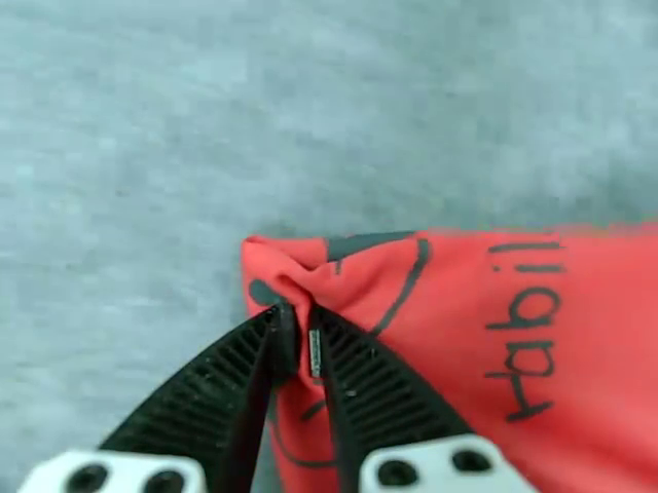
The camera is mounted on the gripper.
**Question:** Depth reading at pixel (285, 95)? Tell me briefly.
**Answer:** Somewhere near 5.7 inches.

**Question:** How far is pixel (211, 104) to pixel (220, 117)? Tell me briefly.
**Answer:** About 0.2 inches, straight-line.

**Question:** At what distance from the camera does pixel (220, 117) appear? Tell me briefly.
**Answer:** Pixel (220, 117) sits about 5.6 inches away.

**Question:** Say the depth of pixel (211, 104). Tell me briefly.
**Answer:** Depth: 5.6 inches.

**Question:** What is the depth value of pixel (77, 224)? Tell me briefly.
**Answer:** Estimated at 5.4 inches.

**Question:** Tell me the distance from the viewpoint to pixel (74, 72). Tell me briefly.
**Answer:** I'd estimate 5.4 inches.

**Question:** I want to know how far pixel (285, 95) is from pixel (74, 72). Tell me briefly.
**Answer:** ~2.4 inches

